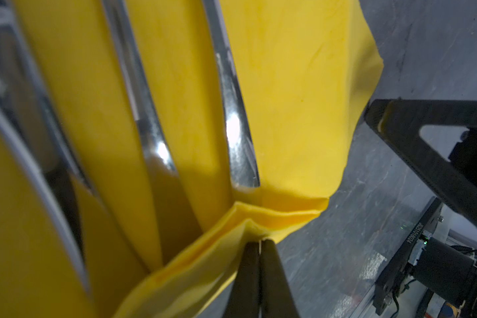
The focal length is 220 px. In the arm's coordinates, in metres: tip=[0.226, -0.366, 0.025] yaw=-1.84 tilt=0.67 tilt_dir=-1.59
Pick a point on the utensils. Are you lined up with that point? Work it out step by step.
Utensils: pixel (147, 124)
Spot straight below the gripper: (243, 245)
Offset right in the image ≈ -0.032 m
Offset up in the image ≈ 0.060 m
Image right, in the arm's axes = (cos(yaw), sin(yaw)) = (cos(-1.84), sin(-1.84)) = (-0.266, -0.964)
Image up, in the arm's axes = (-sin(yaw), cos(yaw)) = (0.964, -0.266)
Move = offset right × image right + offset up × image up = -0.032 × (-0.266, -0.964) + 0.060 × (0.964, -0.266) = (0.066, 0.015) m
Goal = tip + move = (0.226, -0.366) + (0.066, 0.015) = (0.292, -0.351) m
Distance to move = √(0.066² + 0.015²) = 0.068 m
Lined up (within 0.02 m)? 0.068 ≥ 0.02, so no
